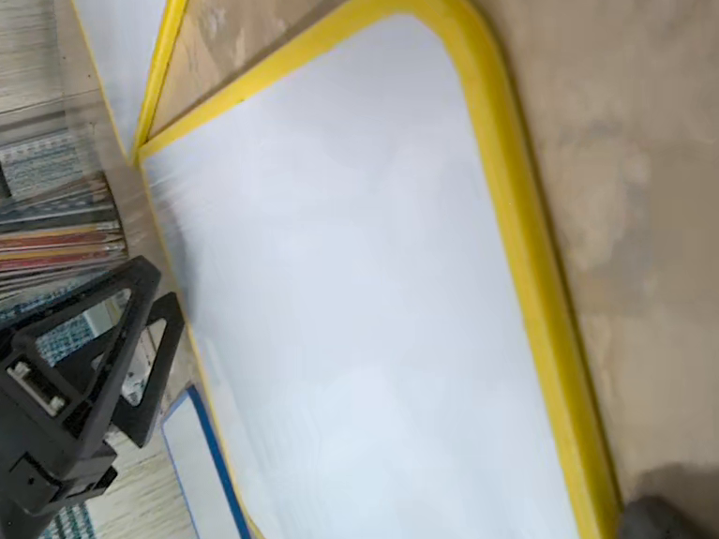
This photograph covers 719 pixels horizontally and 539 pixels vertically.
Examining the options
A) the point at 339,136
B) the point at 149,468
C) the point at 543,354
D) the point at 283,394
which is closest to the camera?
the point at 543,354

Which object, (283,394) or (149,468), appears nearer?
(283,394)

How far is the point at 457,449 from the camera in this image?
0.150m

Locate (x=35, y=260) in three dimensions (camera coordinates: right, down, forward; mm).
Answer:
(-276, -9, 520)

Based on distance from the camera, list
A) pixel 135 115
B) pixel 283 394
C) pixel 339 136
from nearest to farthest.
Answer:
pixel 339 136 → pixel 283 394 → pixel 135 115

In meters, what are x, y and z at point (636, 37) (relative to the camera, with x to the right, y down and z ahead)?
(0.034, -0.027, 0.078)

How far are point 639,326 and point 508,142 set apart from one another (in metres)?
0.031

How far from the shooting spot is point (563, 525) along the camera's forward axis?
0.126 meters

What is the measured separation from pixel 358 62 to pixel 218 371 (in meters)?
0.250

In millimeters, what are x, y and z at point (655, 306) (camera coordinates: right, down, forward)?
(40, 4, 90)

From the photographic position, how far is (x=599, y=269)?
0.096m

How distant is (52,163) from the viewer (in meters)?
0.763

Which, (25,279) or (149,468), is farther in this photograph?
(149,468)

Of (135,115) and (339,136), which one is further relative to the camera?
(135,115)

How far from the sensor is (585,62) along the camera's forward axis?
85 mm

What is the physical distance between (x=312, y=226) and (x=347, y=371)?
0.043 m

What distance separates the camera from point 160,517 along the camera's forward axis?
75.0 centimetres

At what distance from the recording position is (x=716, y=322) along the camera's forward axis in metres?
0.084

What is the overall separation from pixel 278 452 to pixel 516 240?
0.212 meters

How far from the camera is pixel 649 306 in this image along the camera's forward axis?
91 millimetres

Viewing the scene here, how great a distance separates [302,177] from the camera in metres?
0.174

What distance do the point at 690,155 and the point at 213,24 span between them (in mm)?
161

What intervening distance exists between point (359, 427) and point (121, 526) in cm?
64.1
